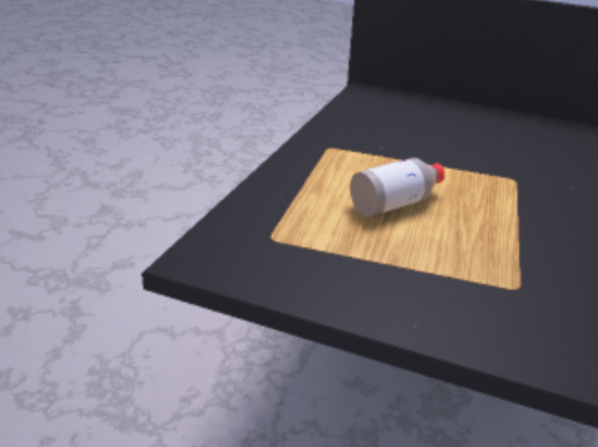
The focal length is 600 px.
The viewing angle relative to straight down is 58 degrees.
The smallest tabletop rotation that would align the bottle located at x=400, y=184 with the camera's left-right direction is 32 degrees.
